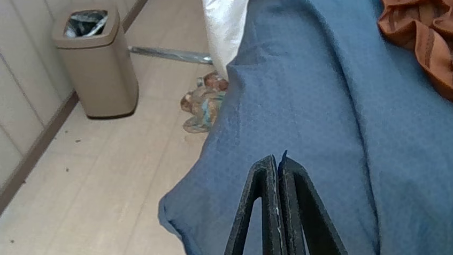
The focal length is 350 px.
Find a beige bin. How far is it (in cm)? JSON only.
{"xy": [94, 54], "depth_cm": 107.9}
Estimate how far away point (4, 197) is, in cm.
104.5
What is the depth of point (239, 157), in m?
0.340
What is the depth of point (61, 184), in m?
1.103
